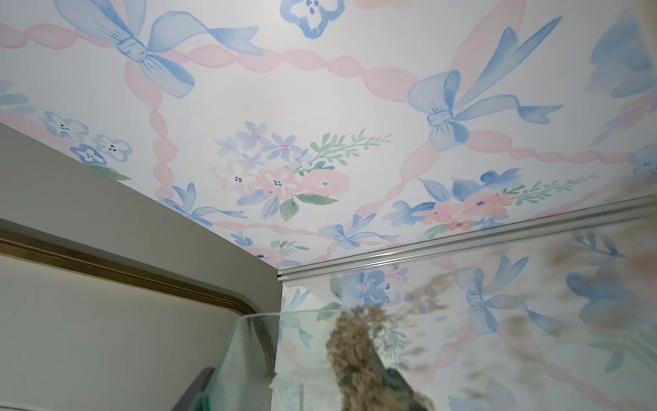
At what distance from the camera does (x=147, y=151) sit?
46.1 cm

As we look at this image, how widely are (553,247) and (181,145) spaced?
0.783 m

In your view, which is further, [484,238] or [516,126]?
[484,238]

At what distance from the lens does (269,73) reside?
1.178 ft

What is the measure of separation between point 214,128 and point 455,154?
0.388m

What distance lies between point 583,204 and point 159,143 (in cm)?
80.0

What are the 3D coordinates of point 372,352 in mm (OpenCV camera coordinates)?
(13, 43, 88)

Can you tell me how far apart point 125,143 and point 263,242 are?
41.0cm

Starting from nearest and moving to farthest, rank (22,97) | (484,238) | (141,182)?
(22,97) < (141,182) < (484,238)

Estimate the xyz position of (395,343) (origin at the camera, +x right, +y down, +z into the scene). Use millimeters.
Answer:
(164, 326, 714)

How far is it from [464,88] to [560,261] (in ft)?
1.584

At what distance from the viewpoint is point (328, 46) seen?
1.098ft

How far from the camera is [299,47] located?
334 mm

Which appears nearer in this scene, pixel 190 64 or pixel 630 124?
pixel 190 64

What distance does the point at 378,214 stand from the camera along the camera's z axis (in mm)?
652

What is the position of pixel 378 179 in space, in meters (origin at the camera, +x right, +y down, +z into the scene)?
(0.090, -0.044, 0.548)

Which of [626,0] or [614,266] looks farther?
[614,266]

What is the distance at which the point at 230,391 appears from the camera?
3.41 inches

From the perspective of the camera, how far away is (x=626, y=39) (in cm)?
33.3

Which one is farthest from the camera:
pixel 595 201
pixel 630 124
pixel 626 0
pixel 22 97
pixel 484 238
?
pixel 484 238

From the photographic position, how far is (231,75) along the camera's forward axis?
1.178 feet

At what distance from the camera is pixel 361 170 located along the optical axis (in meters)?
0.525

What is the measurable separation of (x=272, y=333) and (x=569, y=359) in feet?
2.308
